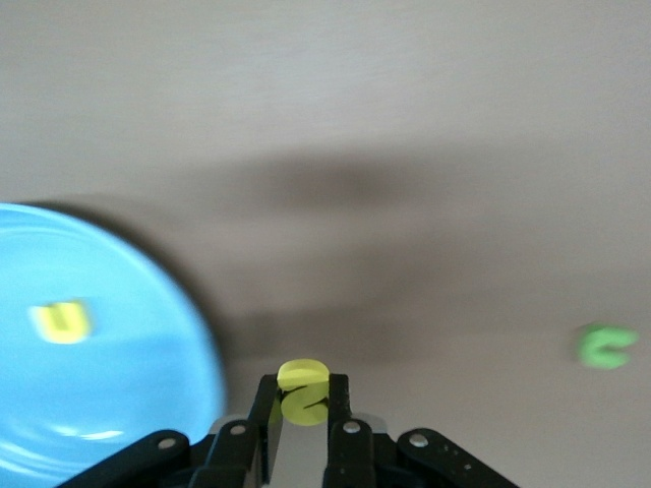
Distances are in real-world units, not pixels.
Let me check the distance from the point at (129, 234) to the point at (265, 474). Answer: 0.143 m
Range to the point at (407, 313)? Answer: 0.225 m
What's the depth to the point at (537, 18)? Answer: 0.180 m
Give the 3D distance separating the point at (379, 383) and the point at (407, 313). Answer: 0.049 m
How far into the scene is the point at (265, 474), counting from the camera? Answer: 0.129 m
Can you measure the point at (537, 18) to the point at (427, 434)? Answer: 0.186 m
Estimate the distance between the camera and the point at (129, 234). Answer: 0.210 m
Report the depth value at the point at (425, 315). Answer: 0.225 m
